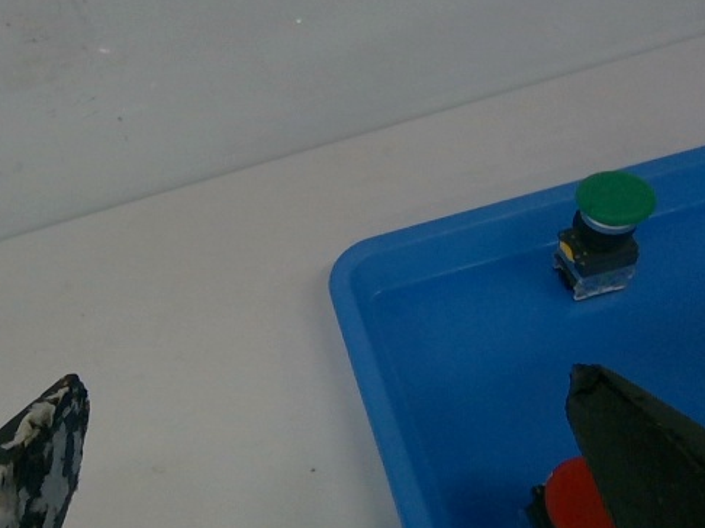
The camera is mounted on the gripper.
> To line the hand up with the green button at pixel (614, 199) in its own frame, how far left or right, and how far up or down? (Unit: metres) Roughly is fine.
right by 0.17 metres, down by 0.06 metres
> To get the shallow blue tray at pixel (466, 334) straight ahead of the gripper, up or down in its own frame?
down
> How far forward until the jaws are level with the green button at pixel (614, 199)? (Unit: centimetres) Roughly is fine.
21 centimetres
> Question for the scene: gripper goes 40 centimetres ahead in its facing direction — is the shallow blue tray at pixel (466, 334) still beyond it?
nope
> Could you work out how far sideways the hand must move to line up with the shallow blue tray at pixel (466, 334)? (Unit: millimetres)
right by 106 millimetres
